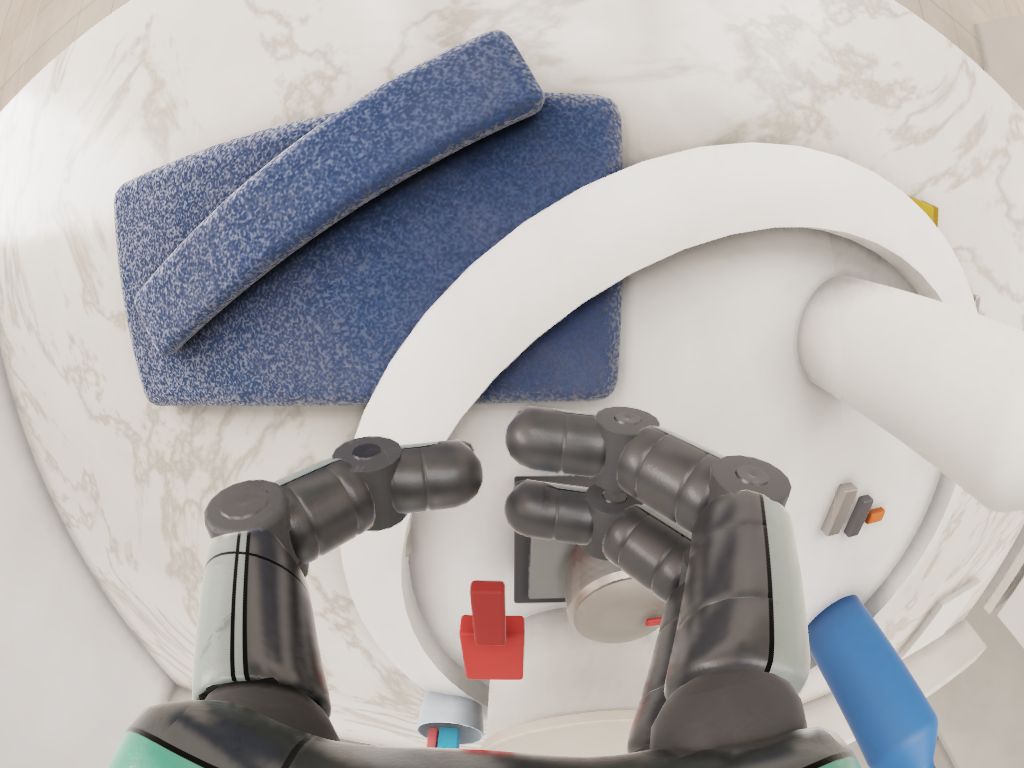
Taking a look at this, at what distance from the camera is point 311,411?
0.900 feet

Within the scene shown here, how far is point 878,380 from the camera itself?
16.3 centimetres

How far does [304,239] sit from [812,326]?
1.004 ft

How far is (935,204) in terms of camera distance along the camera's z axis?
207 mm

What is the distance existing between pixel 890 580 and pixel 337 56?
2.499 ft

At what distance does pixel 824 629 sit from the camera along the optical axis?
1.101 ft

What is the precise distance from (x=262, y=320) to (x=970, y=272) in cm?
61.0

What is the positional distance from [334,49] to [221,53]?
97 millimetres

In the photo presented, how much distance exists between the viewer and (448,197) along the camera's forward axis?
199 millimetres

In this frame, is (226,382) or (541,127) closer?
(541,127)

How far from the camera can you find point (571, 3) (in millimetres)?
179

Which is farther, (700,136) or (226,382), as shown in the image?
(226,382)

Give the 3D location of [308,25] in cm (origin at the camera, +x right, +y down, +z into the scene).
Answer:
(-13.2, -23.3, 17.9)

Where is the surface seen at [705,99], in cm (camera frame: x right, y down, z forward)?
(12.0, -17.7, 20.0)

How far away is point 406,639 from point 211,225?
1.115 feet

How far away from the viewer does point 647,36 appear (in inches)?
7.32

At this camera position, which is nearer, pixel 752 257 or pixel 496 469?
pixel 752 257

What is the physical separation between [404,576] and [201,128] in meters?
0.37

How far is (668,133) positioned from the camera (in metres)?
0.21

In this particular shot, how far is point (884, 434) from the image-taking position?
0.27m

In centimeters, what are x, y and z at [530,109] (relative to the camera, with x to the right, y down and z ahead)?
(0.9, -12.9, 16.8)
